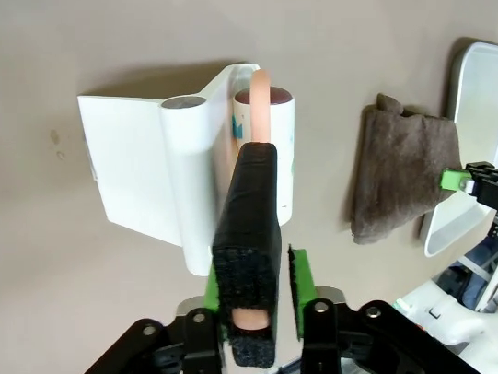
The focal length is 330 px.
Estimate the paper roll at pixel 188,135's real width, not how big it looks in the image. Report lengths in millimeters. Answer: Just about 23 millimeters.
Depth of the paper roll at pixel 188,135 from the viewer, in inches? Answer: I'd say 6.2 inches.
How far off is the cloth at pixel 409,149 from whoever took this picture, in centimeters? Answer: Depth: 34.7 centimeters.
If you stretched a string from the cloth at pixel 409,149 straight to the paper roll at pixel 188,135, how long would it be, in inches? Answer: Straight line: 11.0 inches.
